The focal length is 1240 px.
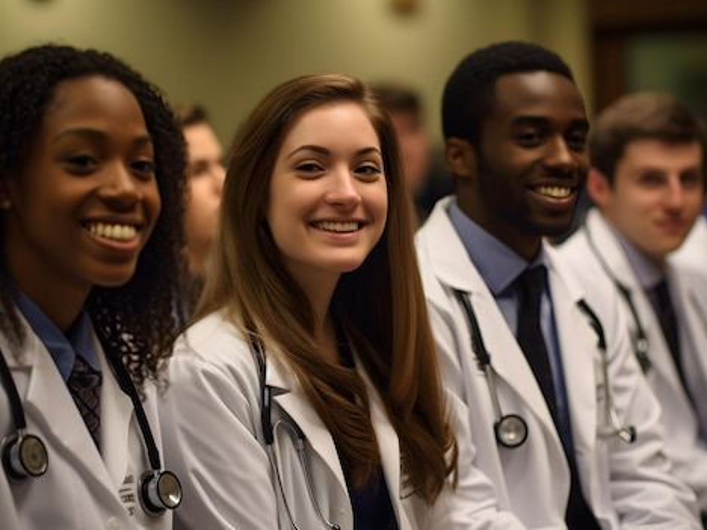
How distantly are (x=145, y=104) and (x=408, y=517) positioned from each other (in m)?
0.83

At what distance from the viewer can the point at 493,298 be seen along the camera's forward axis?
2499 millimetres

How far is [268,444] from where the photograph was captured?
2015 millimetres

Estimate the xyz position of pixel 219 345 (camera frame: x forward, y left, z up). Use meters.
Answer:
(2.04, 0.22, -0.13)

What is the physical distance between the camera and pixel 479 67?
2531mm

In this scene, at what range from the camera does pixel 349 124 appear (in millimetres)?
2125

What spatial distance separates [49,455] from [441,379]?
2.81 feet

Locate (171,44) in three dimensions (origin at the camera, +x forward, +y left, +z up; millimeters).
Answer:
(6178, 913, 1106)

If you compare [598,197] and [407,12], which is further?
[407,12]

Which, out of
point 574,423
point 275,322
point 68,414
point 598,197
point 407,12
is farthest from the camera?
point 407,12

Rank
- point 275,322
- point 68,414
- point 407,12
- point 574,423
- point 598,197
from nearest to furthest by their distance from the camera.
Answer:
1. point 68,414
2. point 275,322
3. point 574,423
4. point 598,197
5. point 407,12

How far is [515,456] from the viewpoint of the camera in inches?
94.0

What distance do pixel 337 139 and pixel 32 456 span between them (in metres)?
0.76

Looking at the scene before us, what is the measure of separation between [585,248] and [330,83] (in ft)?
3.85

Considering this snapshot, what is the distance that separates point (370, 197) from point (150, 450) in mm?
580

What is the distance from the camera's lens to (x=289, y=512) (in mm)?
2004

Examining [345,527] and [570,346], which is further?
[570,346]

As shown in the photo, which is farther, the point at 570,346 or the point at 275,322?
the point at 570,346

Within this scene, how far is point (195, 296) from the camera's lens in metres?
2.54

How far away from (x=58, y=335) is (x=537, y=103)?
111 cm

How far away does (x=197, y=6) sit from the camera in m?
6.29

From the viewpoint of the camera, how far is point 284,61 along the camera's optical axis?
6392 millimetres

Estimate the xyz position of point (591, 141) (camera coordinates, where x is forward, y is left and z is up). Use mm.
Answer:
(3256, -624, 325)
